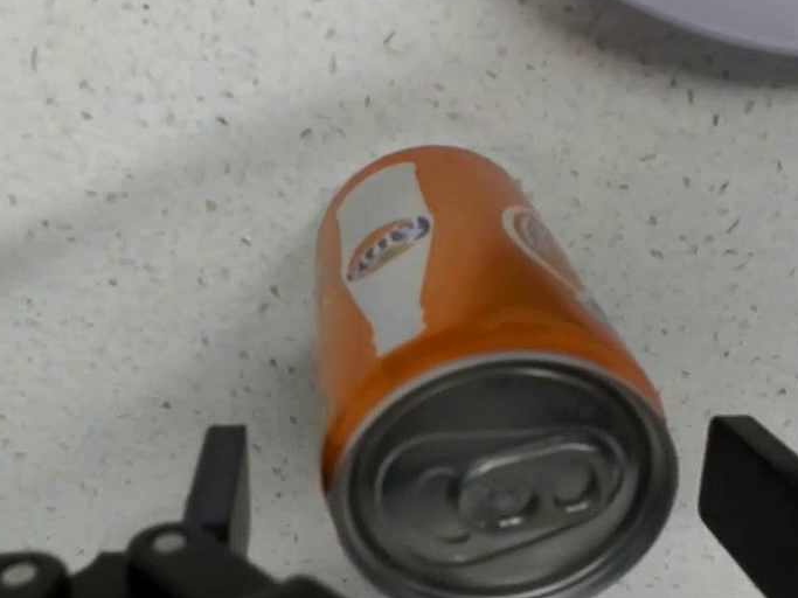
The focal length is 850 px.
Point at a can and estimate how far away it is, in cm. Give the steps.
Location: (498, 472)
Endpoints: (323, 484), (596, 303)
Span in the image = sqrt((596 - 323)^2 + (484 - 303)^2) = 328 px
Physical span: about 5.6 cm
Depth = focal length * physical span / span in the image = 850 * 5.6 / 328 = 14.5 cm
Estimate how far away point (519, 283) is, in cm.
14.3
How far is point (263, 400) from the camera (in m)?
0.25
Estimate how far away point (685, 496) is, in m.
0.27
